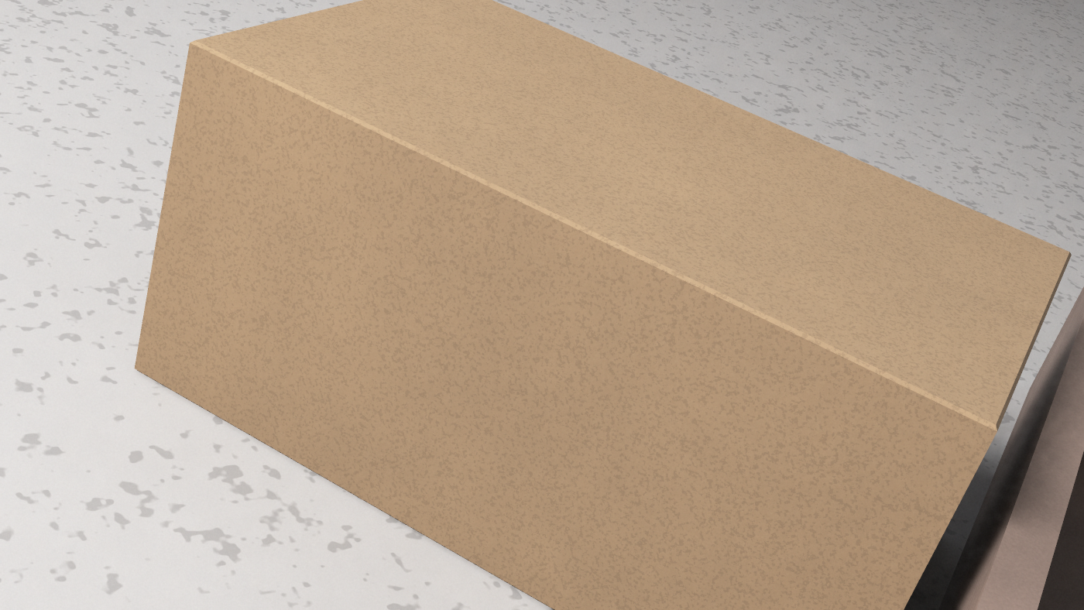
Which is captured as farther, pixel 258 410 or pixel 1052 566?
pixel 1052 566

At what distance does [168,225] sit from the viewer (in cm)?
36.2

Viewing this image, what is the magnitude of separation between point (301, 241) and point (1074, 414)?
0.197 m

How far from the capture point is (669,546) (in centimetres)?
32.5

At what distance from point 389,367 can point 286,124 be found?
64 millimetres

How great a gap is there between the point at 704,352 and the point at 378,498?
4.05 inches

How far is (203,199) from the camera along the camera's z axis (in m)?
0.354

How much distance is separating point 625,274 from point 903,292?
7.0 centimetres

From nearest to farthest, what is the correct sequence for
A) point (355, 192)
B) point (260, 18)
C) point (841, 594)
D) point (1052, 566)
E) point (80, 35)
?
point (841, 594) → point (355, 192) → point (1052, 566) → point (80, 35) → point (260, 18)

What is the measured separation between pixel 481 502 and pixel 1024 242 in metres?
0.165

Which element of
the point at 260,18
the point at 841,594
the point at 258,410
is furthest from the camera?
the point at 260,18

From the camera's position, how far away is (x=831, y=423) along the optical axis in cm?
29.7

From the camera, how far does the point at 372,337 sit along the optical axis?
0.344m

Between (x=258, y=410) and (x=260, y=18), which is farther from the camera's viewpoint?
(x=260, y=18)

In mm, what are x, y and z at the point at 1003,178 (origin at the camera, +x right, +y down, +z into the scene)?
(251, -69, 762)

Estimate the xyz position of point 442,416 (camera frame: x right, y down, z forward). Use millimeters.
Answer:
(-24, 27, 342)

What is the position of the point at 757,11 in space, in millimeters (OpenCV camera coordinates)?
(143, -195, 930)

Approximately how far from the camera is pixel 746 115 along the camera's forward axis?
41.0cm

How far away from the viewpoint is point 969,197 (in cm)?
71.7

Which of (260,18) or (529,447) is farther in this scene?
(260,18)

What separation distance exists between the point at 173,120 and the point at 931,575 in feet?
1.045

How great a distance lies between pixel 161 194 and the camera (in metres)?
0.477

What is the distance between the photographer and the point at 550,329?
320 millimetres
